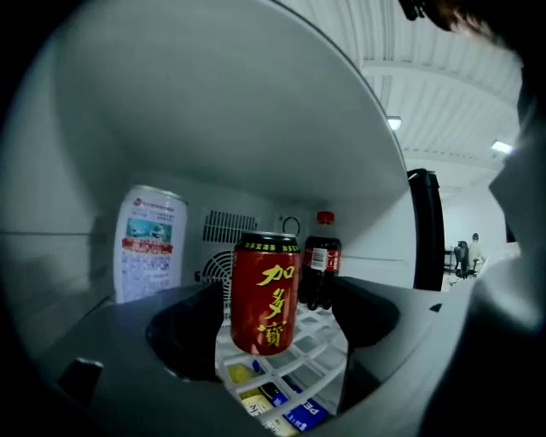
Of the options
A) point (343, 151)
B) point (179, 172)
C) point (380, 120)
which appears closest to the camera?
point (380, 120)

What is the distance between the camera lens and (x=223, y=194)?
0.199 m

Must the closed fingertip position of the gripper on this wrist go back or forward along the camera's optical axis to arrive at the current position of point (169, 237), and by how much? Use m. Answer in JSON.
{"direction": "back", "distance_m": 0.036}

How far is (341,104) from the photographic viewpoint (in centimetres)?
6.3

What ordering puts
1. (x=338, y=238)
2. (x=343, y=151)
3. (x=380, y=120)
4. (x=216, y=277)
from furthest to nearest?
(x=338, y=238), (x=216, y=277), (x=343, y=151), (x=380, y=120)

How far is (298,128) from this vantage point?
88 millimetres

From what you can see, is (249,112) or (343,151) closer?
(249,112)

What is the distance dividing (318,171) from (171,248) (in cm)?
16.3

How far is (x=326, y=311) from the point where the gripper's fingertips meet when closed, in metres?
0.141

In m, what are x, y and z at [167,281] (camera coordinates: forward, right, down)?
(0.070, -0.075, 0.045)

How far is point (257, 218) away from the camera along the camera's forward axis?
0.778ft

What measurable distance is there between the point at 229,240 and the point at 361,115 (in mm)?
224

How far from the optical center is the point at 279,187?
0.196 meters

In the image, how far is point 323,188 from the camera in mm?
184

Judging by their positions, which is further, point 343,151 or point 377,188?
point 377,188

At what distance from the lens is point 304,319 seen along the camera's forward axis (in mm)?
153

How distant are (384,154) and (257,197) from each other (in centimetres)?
19.5

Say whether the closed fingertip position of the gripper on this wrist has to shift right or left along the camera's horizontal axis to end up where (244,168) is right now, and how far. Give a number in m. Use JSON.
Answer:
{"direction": "left", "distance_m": 0.045}

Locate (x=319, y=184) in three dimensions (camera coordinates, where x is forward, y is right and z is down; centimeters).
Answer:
(17.5, 6.4, -4.7)

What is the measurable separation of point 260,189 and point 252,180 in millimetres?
29

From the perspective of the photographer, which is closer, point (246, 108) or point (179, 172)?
point (246, 108)

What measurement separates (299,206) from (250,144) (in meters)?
0.179

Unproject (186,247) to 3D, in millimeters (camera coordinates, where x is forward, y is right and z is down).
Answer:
(167, -131, 46)

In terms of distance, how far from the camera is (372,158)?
0.106m

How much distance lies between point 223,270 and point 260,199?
141 millimetres

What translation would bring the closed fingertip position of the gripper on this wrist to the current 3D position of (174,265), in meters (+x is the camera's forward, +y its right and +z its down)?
(-0.031, -0.083, -0.017)

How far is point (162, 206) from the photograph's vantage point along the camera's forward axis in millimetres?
70
